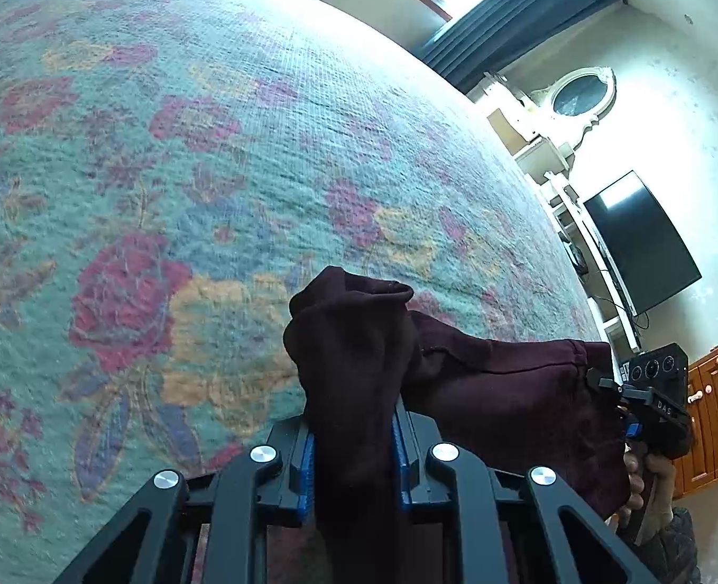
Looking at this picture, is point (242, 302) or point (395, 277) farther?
point (395, 277)

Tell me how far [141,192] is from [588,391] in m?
0.35

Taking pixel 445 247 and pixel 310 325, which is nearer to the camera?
pixel 310 325

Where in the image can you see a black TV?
(640,239)

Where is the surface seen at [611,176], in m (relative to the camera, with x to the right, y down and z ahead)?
(1.770, -0.839, 1.641)

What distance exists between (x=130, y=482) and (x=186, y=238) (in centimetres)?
11.2

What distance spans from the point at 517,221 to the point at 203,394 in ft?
1.98

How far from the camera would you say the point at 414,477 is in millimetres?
71

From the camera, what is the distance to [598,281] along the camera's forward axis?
1544 mm

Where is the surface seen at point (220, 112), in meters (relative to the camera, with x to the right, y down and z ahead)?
(-0.104, -0.138, 0.202)

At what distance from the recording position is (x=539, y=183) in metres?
2.07

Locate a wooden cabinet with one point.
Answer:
(714,414)

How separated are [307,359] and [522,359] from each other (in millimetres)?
170

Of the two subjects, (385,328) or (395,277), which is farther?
(395,277)

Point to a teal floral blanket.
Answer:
[191,166]

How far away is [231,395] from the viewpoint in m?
0.12

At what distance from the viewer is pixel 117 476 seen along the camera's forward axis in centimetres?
7.5

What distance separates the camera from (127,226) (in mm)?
122

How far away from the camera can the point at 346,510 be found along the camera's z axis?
93 millimetres

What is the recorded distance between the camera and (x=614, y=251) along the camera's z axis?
1.50 metres
